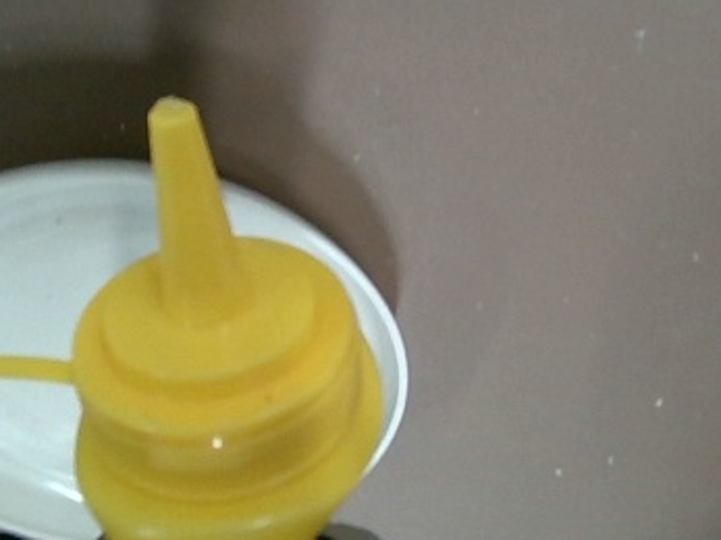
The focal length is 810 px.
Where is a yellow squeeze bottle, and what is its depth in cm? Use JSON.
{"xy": [223, 358], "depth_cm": 10.2}
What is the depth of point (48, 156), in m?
0.25
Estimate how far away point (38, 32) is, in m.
0.23
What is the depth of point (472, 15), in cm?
23.6
